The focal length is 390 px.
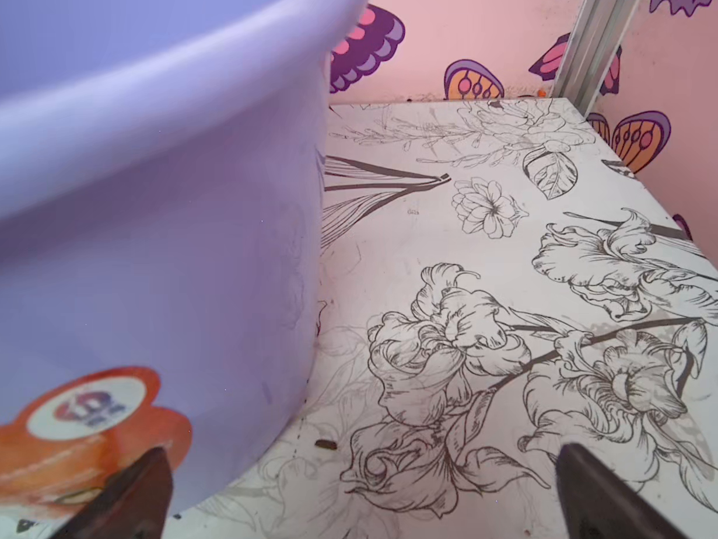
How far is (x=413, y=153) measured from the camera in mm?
342

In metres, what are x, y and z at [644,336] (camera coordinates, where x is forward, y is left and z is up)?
(0.233, -0.169, -0.036)

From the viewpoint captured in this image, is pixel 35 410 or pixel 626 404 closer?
pixel 35 410

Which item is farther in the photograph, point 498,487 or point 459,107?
point 459,107

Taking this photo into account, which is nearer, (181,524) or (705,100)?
(181,524)

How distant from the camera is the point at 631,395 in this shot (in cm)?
21.0

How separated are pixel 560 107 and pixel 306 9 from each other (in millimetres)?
416

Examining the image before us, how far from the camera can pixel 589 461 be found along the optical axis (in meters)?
0.083

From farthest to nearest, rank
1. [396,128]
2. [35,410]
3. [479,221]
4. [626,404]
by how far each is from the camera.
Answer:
[396,128]
[479,221]
[626,404]
[35,410]

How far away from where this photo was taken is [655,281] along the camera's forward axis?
0.257 m

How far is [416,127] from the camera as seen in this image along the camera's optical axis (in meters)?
0.367

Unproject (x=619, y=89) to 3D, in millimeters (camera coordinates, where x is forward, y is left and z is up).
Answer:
(388, -266, 171)

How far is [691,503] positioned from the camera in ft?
0.591

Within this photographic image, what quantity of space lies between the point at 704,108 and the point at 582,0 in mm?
160

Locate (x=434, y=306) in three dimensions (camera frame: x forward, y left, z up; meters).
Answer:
(0.243, -0.046, -0.021)

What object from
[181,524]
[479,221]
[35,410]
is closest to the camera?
[35,410]

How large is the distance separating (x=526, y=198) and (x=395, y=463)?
215 mm

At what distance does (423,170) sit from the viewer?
1.076 feet

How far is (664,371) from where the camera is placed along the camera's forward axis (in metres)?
0.219

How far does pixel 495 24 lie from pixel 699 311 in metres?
0.302

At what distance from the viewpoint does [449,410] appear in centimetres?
20.4

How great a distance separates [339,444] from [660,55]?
40.6 cm

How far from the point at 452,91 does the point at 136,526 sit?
444mm
